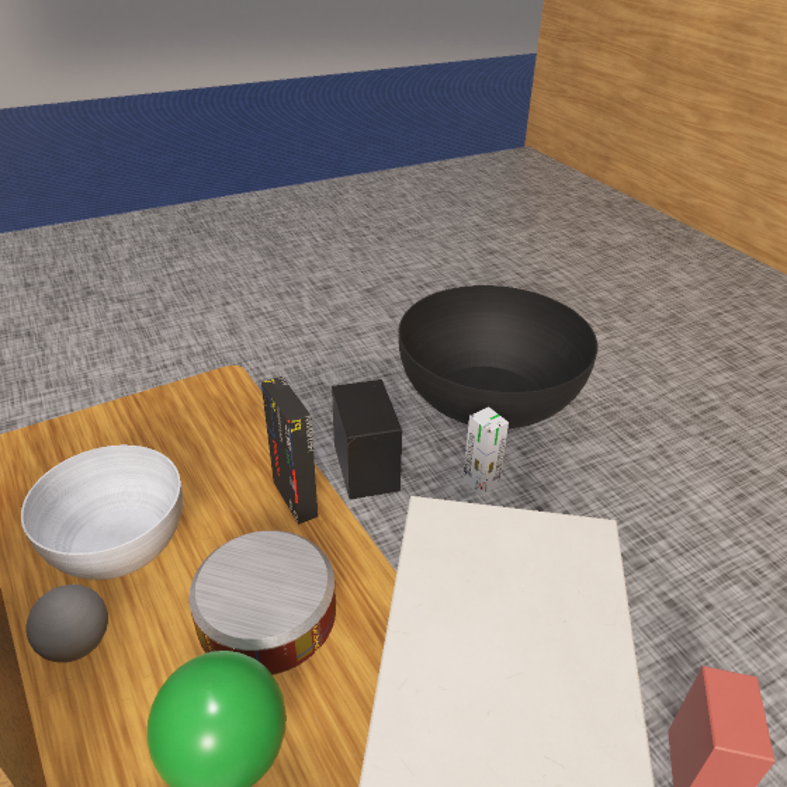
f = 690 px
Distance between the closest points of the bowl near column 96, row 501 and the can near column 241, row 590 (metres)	0.033
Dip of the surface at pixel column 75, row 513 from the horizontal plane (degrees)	54
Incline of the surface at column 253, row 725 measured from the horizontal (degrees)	49
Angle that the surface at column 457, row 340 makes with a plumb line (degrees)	41
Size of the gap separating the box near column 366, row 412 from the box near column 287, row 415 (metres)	0.027
